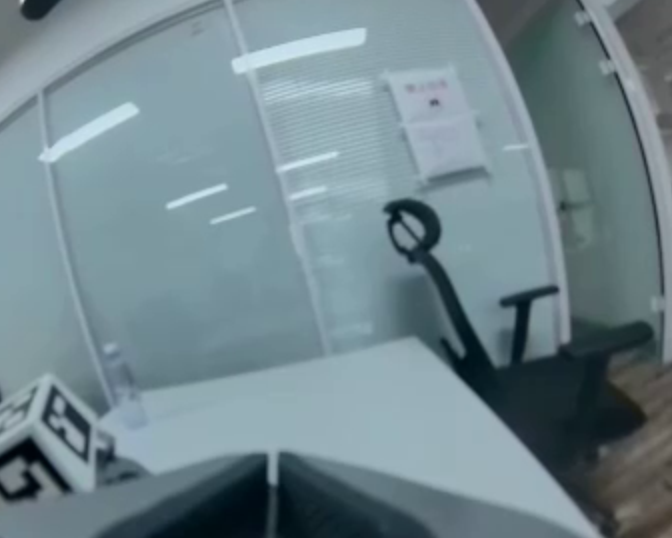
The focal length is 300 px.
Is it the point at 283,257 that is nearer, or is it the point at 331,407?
the point at 331,407

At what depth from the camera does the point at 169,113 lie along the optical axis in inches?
44.31

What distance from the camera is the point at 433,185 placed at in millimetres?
1225

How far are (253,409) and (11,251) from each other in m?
1.668

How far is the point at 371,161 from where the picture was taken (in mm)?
1200

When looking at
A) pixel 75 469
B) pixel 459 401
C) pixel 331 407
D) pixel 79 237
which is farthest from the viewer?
pixel 79 237

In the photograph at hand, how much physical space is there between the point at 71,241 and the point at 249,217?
90.2cm

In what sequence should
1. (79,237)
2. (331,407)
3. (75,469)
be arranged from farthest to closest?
1. (79,237)
2. (331,407)
3. (75,469)

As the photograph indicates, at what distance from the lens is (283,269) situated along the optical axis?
3.860ft

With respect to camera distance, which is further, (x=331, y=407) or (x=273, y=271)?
(x=273, y=271)

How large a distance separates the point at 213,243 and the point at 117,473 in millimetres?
1070

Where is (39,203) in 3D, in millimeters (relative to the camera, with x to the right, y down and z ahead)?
(-1470, -396, 1070)

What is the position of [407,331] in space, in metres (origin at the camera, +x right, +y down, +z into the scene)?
(0.295, 0.248, 1.223)

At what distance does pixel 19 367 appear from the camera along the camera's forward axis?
1.061m

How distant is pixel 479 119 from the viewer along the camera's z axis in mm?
1237

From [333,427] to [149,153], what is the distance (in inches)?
50.92

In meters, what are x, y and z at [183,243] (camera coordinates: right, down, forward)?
(-0.626, -0.121, 1.141)

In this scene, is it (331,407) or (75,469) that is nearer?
(75,469)

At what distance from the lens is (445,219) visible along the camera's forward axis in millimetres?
1232

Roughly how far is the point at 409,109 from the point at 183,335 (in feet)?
4.403

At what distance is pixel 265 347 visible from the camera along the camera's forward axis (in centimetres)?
117.6

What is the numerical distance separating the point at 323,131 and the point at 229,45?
0.603 m

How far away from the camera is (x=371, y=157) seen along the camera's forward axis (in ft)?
3.938
